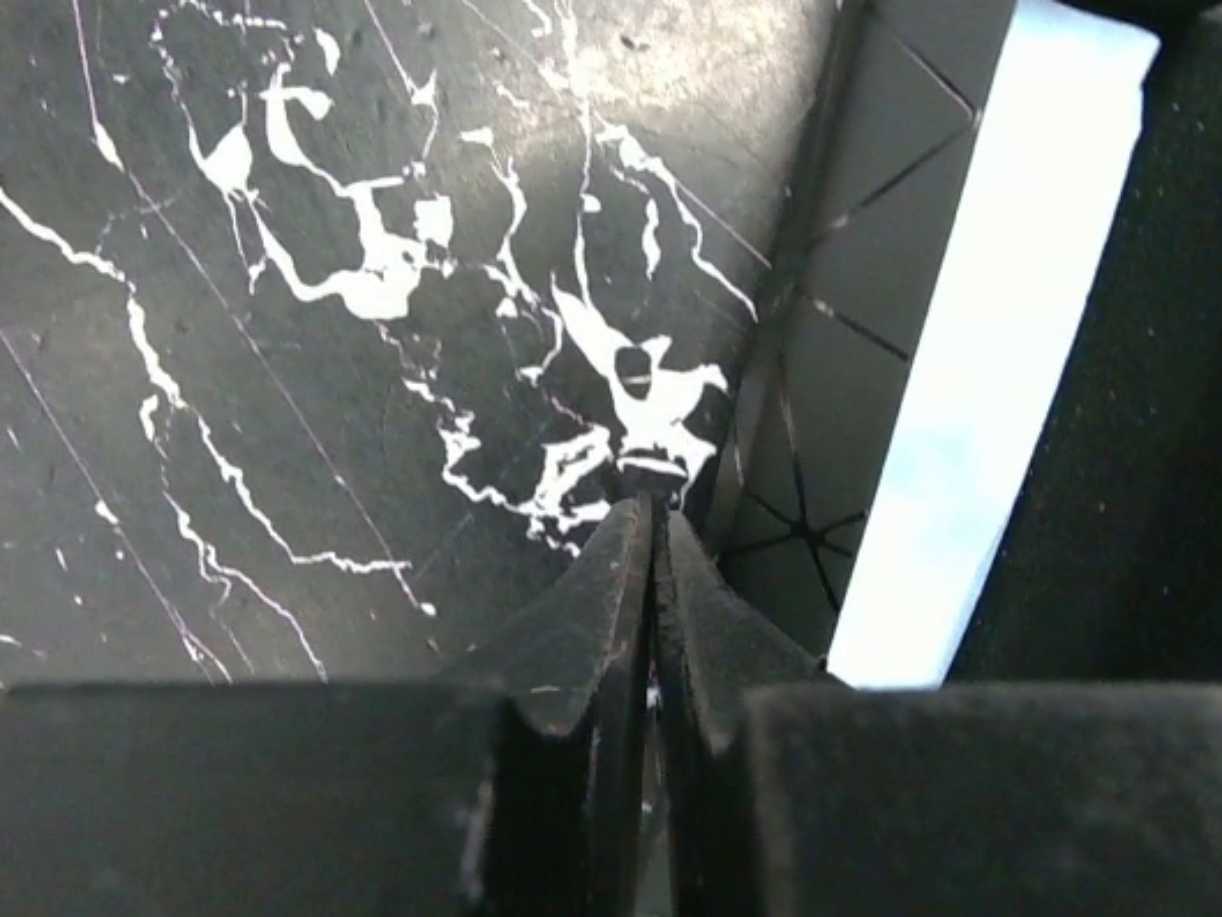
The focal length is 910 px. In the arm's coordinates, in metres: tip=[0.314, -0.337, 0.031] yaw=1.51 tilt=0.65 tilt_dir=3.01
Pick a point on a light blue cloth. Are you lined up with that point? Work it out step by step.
Light blue cloth: pixel (1061, 123)
Going straight down, the gripper lands at: (648, 498)
Offset right in the image ≈ 0.064 m
Offset up in the image ≈ 0.064 m
Image right, in the arm's axes = (cos(yaw), sin(yaw)) = (cos(1.51), sin(1.51)) = (0.061, 0.998)
Image up, in the arm's axes = (-sin(yaw), cos(yaw)) = (-0.998, 0.061)
Move = offset right * image right + offset up * image up = 0.064 * (0.061, 0.998) + 0.064 * (-0.998, 0.061) = (-0.060, 0.068) m
New position = tip + move = (0.314, -0.337) + (-0.060, 0.068) = (0.254, -0.269) m
Length of the move = sqrt((-0.060)^2 + 0.068^2) = 0.091 m
Lined up (within 0.02 m)? 0.091 >= 0.02, so no
